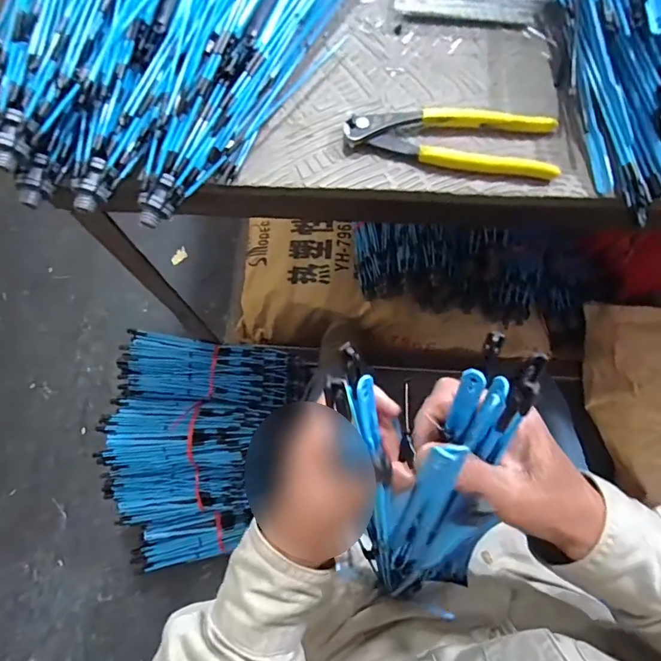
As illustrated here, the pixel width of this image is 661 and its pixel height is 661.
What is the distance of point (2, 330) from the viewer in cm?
110.1

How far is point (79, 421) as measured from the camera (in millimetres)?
1043

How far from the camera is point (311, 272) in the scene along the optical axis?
94.2 centimetres

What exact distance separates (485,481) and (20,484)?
1121 mm

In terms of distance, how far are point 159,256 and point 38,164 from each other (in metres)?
0.850

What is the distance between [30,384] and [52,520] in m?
0.314

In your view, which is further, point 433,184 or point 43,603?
point 43,603

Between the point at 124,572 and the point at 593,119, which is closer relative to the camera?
the point at 593,119

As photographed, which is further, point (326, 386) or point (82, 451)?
point (82, 451)

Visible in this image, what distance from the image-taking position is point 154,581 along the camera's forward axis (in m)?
1.028

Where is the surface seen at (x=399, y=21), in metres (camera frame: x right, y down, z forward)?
(0.061, -0.277, 0.410)

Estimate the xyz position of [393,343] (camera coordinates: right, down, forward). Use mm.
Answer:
(131, 27, 949)

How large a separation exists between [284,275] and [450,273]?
33.7 cm

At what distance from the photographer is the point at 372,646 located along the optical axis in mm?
360

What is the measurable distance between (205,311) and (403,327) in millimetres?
485

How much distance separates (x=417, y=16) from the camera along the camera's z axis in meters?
0.410

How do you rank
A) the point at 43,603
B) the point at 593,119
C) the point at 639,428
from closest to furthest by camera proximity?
the point at 593,119 → the point at 639,428 → the point at 43,603

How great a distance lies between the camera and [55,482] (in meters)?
1.020

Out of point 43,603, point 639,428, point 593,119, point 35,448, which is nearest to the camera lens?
point 593,119

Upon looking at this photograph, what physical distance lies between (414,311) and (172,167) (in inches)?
25.87

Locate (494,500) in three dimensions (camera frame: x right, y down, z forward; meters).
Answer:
(0.082, 0.085, 0.228)

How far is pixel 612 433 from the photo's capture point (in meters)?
0.875

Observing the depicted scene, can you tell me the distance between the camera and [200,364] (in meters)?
0.802
